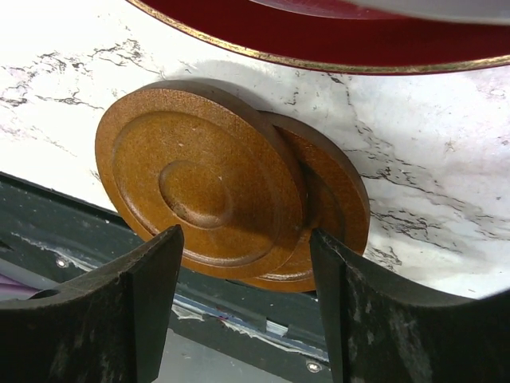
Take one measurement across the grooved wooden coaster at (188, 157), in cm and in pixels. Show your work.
Real size ≈ 10.6 cm
Edge pixels: (106, 112), (297, 239)
Size in pixels = √((297 − 106)² + (239 − 112)²) = 229 px
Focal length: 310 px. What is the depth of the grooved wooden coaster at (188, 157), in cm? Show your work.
Distance from the camera = focal length × real size / size in pixels = 310 × 10.6 / 229 = 14.3 cm
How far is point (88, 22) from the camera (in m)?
0.140
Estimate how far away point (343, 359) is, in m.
0.094
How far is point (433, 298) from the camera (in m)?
0.065
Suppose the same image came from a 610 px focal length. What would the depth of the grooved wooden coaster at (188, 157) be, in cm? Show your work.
Distance from the camera = focal length × real size / size in pixels = 610 × 10.6 / 229 = 28.2 cm
